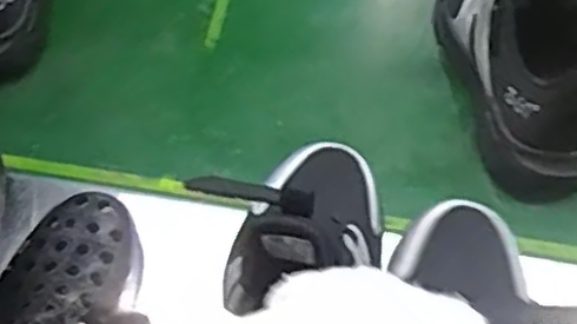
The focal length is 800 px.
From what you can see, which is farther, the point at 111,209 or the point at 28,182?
the point at 28,182

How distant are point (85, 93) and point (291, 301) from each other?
0.343m

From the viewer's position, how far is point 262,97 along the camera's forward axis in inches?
25.33

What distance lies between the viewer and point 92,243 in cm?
49.1

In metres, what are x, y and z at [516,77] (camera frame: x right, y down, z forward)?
(0.156, -0.059, 0.563)

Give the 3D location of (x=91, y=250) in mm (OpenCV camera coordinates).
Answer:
(-121, 54, 487)

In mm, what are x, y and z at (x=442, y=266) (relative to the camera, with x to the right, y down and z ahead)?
(86, 58, 462)

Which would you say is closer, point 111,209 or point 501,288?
point 501,288

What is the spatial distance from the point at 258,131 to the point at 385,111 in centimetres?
10.3

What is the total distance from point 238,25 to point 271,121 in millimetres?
102

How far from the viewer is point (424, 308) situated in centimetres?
35.4

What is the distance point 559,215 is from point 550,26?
0.449ft

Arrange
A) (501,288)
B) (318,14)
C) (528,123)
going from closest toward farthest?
(501,288)
(528,123)
(318,14)

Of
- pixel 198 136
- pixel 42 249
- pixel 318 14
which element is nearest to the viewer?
pixel 42 249

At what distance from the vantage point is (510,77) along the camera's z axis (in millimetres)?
566

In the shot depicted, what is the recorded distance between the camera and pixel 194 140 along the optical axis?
0.620 m

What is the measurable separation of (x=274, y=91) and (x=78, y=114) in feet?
0.522

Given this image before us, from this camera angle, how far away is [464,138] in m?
0.620

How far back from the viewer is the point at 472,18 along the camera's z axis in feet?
2.035

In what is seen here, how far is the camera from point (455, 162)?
1.996ft

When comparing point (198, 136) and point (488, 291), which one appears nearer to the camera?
point (488, 291)

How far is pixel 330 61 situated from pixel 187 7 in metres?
0.131

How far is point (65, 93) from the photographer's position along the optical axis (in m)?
0.636
